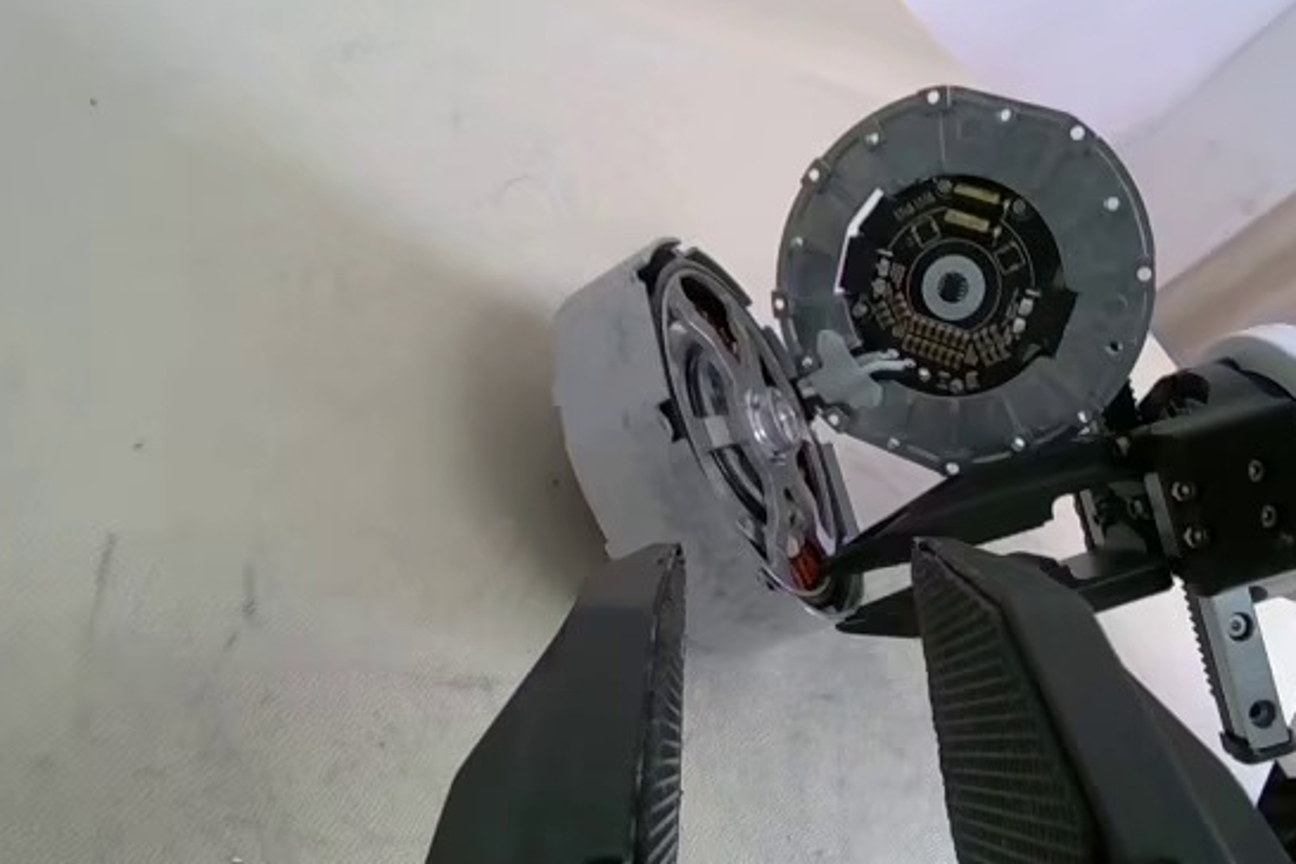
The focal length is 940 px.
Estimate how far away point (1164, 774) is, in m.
0.061
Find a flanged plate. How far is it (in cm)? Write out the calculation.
Location: (969, 278)
Opposite edges: (783, 236), (1147, 327)
Size in pixels = sqrt((1147 - 783)^2 + (327 - 236)^2) = 375 px
True size ≈ 8.1 cm
Depth = focal length * true size / size in pixels = 940 * 8.1 / 375 = 20.3 cm
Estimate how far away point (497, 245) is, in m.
0.249
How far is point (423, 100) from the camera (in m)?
0.262
